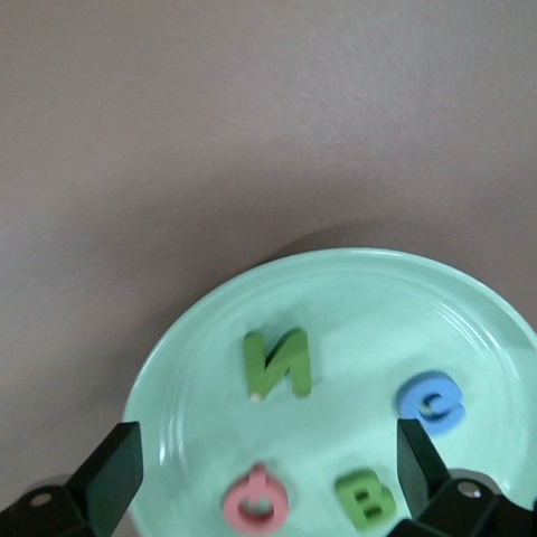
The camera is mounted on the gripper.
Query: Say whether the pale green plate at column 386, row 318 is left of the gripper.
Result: no
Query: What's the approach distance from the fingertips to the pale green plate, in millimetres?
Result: 39 mm
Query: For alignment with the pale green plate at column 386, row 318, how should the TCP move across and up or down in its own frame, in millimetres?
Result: right 52 mm; up 33 mm
